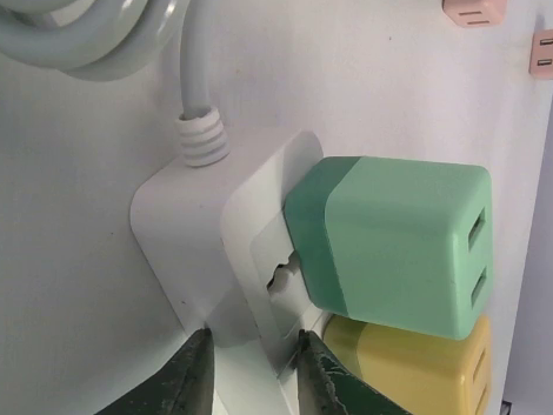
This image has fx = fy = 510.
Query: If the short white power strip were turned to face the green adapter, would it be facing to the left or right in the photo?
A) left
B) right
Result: B) right
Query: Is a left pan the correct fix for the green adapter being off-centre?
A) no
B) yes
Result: A) no
